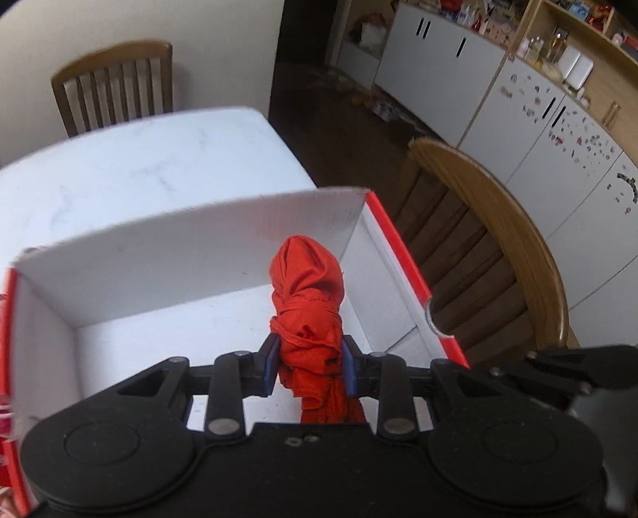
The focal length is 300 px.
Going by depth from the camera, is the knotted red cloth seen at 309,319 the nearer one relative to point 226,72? yes
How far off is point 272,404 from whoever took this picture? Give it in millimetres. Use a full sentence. Point 272,404 has a depth from the camera of 227 millimetres.
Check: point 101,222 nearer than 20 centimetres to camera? no
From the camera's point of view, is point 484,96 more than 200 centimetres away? no
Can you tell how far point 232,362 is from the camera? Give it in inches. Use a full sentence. The camera is separated from point 232,362 by 3.7 inches.
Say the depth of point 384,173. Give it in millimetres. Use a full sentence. Point 384,173 lies at roughly 1694 millimetres from the camera.
